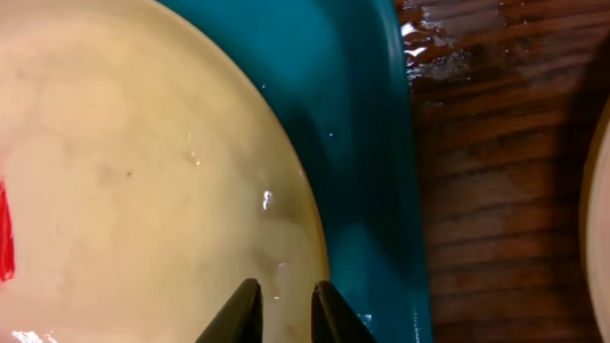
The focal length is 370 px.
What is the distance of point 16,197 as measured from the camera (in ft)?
0.423

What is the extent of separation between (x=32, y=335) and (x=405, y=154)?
0.150 meters

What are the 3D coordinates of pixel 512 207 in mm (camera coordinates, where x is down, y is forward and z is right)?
(11, 115, 62)

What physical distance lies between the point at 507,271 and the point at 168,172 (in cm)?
11.1

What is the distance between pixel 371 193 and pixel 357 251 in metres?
0.020

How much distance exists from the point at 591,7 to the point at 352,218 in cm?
8.8

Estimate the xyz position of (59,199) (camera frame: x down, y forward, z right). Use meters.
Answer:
(0.010, 0.126, -0.087)

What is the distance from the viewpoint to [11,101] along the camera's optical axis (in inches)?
4.84

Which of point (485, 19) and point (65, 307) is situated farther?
point (65, 307)

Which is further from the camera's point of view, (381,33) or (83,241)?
(83,241)

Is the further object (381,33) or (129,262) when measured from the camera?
(129,262)

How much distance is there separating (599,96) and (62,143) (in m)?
0.167

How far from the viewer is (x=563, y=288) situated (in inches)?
4.58

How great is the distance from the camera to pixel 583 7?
0.338ft

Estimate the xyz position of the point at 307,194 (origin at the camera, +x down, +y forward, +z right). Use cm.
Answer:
(0.7, 11.5, 0.1)

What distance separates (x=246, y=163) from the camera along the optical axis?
4.48 inches

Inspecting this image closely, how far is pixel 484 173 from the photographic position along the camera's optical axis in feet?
0.374

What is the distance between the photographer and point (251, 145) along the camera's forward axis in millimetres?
113

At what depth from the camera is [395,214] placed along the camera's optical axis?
114 millimetres

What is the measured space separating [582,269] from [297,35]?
11.1cm

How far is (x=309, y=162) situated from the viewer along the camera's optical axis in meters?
0.119
